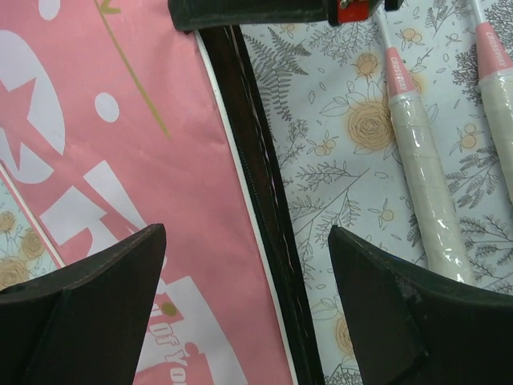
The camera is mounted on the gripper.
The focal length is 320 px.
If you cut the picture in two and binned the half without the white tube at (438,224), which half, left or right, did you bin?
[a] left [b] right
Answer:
a
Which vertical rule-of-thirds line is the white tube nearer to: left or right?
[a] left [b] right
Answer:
b
